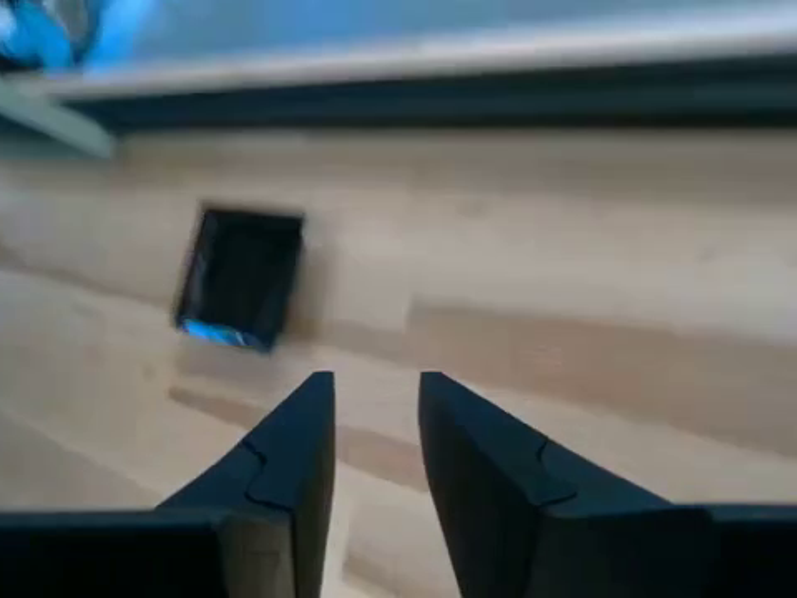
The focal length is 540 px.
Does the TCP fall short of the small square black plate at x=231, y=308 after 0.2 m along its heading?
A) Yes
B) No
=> B) No
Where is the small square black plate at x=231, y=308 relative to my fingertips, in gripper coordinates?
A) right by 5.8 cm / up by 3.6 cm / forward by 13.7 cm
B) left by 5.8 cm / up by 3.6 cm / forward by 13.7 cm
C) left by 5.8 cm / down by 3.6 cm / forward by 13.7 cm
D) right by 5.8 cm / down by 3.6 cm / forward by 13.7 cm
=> C) left by 5.8 cm / down by 3.6 cm / forward by 13.7 cm
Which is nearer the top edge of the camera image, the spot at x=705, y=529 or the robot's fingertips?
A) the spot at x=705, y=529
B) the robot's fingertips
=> B) the robot's fingertips
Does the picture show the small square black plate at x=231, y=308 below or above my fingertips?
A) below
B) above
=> B) above
